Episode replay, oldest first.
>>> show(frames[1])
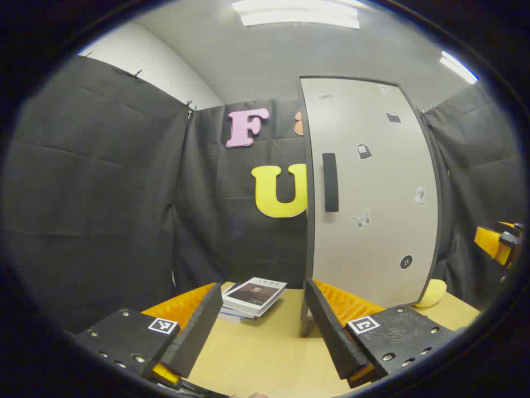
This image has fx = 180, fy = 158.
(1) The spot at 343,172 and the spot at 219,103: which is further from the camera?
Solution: spot at 219,103
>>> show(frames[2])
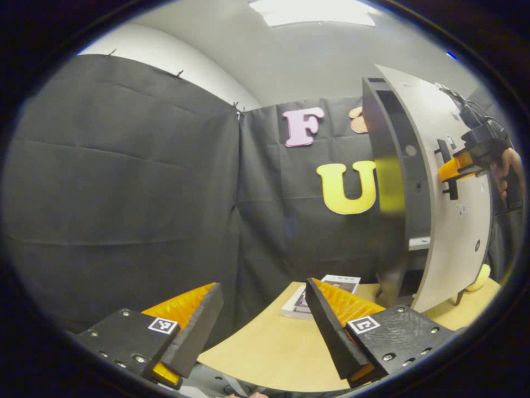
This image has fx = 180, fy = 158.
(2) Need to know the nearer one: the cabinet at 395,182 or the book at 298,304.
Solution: cabinet
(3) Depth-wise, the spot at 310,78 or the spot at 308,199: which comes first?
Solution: spot at 308,199
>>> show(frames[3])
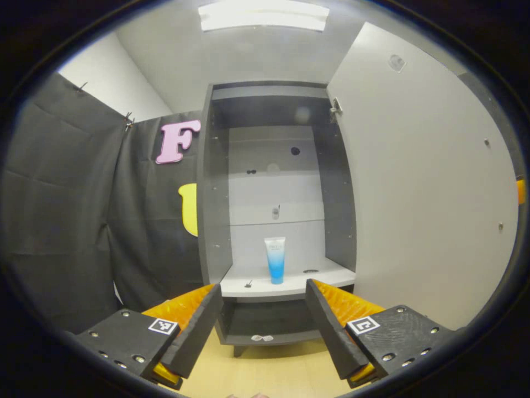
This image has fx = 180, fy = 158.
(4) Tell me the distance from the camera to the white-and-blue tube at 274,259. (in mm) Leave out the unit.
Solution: 411
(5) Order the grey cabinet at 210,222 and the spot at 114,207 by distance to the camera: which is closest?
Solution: grey cabinet at 210,222
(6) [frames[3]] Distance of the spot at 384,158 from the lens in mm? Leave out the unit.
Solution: 266
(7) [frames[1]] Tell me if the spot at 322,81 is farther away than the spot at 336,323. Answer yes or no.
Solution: Yes
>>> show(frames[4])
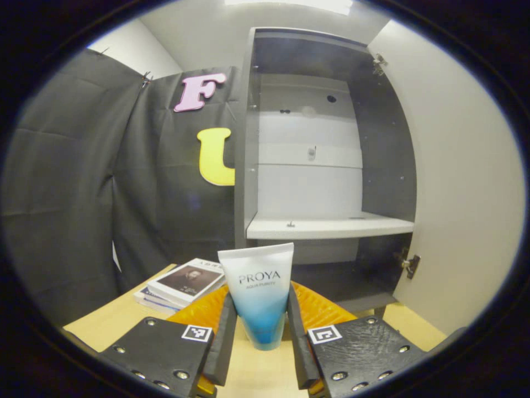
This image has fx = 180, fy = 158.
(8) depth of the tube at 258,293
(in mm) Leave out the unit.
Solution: 108
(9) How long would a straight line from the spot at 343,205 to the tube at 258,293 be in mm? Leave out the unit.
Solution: 529
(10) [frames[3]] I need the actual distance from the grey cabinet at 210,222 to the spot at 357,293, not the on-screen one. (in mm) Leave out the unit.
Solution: 417
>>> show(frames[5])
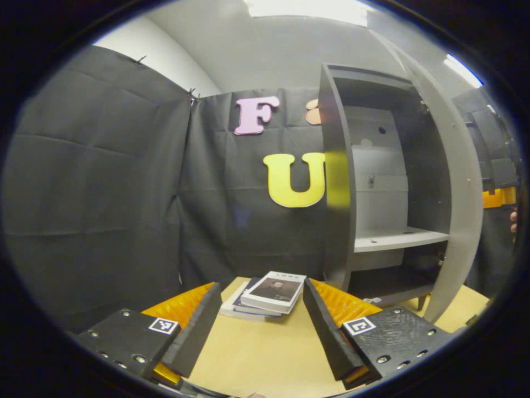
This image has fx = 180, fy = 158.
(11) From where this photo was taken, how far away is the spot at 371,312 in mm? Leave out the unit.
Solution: 77
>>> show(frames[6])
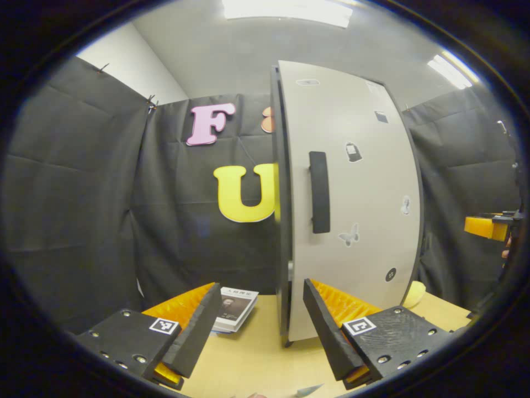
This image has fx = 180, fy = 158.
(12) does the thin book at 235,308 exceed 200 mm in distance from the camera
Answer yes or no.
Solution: Yes
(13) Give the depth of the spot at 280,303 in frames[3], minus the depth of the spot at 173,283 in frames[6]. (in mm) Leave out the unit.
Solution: -238
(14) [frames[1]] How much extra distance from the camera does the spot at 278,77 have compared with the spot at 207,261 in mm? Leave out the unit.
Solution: 883
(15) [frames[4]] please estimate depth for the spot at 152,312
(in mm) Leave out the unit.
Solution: 355
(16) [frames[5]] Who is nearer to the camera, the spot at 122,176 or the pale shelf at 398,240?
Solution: pale shelf at 398,240
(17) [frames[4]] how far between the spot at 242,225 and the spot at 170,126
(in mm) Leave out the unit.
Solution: 854
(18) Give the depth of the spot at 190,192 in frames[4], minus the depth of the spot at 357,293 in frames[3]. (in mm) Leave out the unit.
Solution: 448
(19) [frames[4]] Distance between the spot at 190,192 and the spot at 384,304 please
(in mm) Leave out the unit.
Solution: 864
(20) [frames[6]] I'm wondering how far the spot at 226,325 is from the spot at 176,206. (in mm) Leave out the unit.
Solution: 706
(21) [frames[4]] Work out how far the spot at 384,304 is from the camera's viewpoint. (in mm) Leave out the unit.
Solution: 262
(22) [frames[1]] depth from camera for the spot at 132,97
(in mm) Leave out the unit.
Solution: 631
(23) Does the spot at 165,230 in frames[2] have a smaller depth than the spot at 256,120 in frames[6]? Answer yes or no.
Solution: Yes
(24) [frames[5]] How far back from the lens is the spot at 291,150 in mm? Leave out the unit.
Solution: 946
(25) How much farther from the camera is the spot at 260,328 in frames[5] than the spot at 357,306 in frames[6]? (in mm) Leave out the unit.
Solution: 355
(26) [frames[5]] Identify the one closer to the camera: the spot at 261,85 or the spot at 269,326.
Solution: spot at 269,326
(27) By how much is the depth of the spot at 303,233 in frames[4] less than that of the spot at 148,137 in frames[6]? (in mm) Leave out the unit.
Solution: 602
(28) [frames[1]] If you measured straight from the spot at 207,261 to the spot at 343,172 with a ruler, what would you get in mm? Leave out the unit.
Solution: 960
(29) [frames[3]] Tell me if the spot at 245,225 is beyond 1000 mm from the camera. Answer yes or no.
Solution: No
